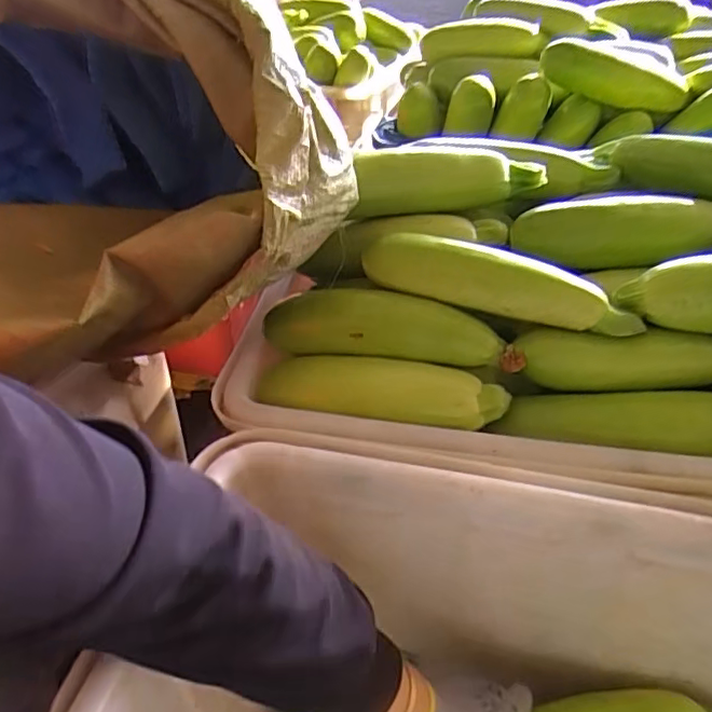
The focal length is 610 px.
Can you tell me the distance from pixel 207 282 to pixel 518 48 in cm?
73.9

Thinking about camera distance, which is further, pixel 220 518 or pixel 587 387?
pixel 587 387

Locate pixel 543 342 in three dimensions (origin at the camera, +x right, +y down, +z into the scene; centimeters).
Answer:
(15.6, -1.1, 51.0)

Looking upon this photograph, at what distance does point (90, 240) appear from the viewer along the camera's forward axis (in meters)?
0.546

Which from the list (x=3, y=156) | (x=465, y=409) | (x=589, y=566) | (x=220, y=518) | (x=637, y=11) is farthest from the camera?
(x=637, y=11)

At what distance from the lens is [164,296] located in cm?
47.6

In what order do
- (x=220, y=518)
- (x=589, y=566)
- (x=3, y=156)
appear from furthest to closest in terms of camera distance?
(x=3, y=156)
(x=589, y=566)
(x=220, y=518)

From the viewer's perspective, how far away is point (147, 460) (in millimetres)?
301

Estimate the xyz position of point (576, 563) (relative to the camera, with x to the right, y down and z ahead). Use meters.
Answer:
(0.161, 0.151, 0.445)

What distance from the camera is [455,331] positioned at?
51.4cm

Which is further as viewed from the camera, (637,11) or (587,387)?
(637,11)

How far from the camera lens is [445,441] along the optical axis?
0.480 m

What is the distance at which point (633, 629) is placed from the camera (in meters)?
0.489

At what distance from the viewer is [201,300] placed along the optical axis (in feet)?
1.583

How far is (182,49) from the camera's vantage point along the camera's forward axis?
0.488 metres

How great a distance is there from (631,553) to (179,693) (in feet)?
1.064

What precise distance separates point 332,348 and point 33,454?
1.100ft

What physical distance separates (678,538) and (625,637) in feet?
0.466

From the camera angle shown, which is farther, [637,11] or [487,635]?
[637,11]

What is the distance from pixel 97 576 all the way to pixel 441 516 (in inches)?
10.31

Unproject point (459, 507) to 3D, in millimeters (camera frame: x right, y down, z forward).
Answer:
(75, 110, 442)

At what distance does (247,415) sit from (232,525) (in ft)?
0.660

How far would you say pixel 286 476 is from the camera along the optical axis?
463 millimetres
